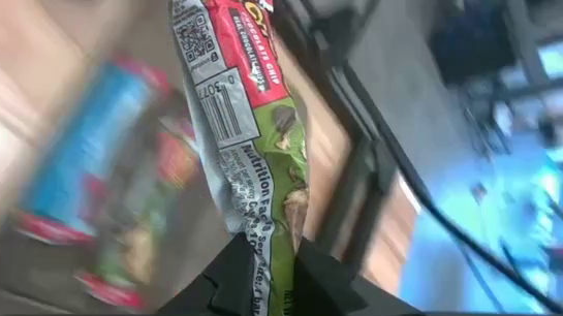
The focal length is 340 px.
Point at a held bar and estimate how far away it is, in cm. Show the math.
Location: (248, 145)
Edge pixels: (210, 190), (308, 168)
Span in pixels = sqrt((308 - 210)^2 + (190 - 168)^2) = 100 px
Physical span: about 3.0 cm
Depth = focal length * physical span / span in pixels = 340 * 3.0 / 100 = 10.2 cm
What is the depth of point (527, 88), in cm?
282.9
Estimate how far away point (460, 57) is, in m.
2.644
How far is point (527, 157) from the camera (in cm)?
365.4
